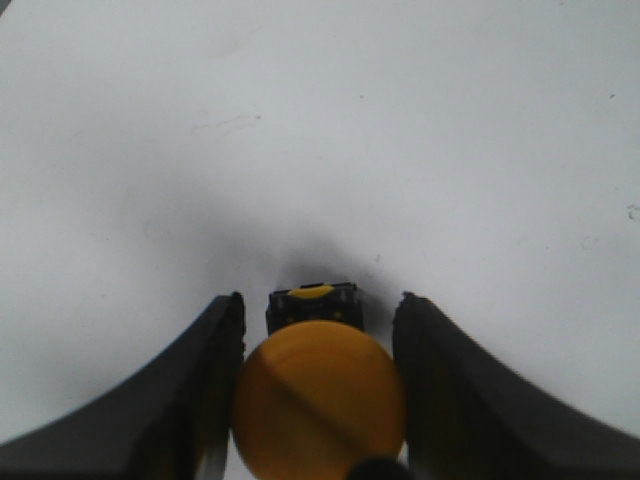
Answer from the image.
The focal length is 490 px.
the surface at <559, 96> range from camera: 19 cm
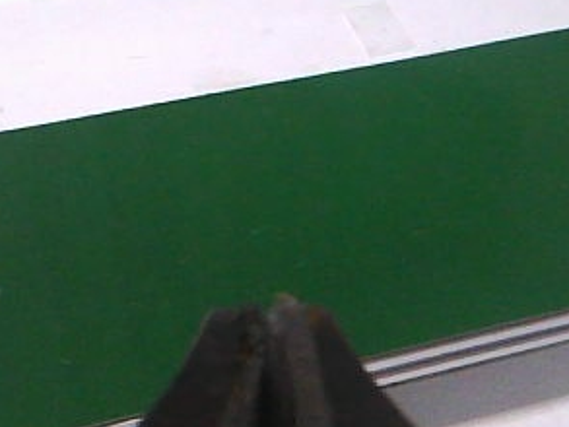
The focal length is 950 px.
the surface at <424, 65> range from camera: 45 cm
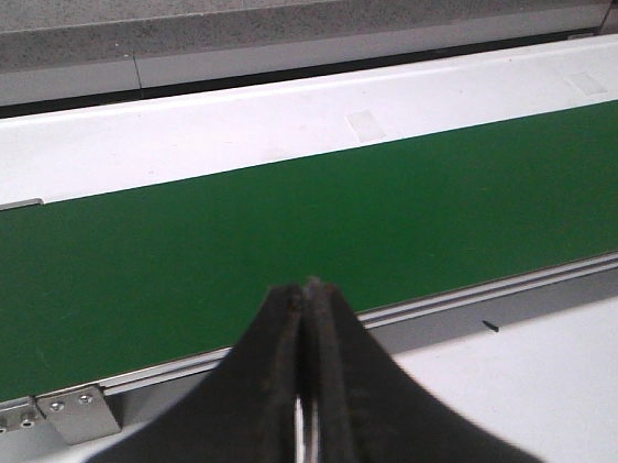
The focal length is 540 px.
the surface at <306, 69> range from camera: 62 cm
